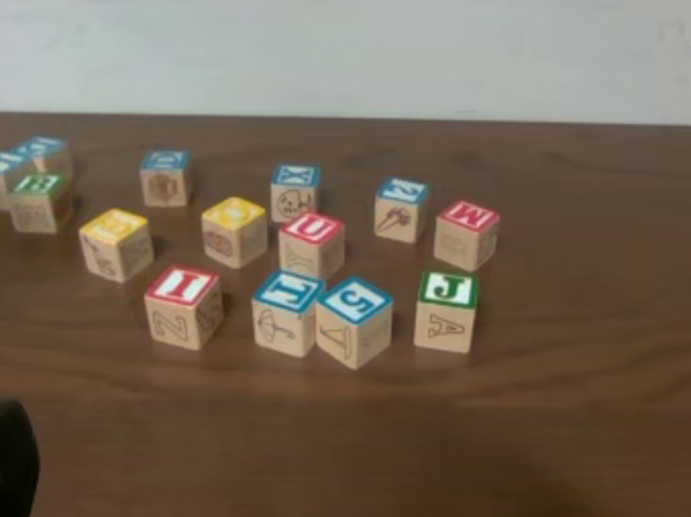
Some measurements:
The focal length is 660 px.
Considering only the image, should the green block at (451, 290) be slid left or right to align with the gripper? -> left
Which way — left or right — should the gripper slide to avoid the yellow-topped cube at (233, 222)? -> right
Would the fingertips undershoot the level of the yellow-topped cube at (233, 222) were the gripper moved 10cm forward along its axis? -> yes
